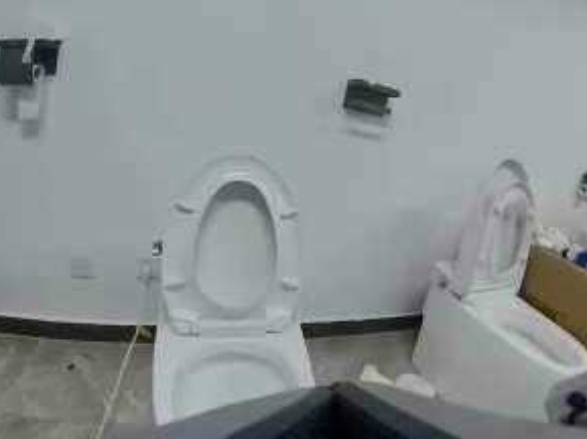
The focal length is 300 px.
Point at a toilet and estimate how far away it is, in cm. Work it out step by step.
Location: (228, 342)
Edges: (163, 293), (299, 280)
Apparent span = √((299 − 163)² + (293 − 280)²) = 137 px
Physical span ≈ 34.1 cm
Distance = focal length × physical span ÷ apparent span = 300 × 34.1 ÷ 137 = 74.7 cm
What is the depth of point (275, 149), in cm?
100.2
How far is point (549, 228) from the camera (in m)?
1.260
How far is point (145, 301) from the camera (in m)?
1.057
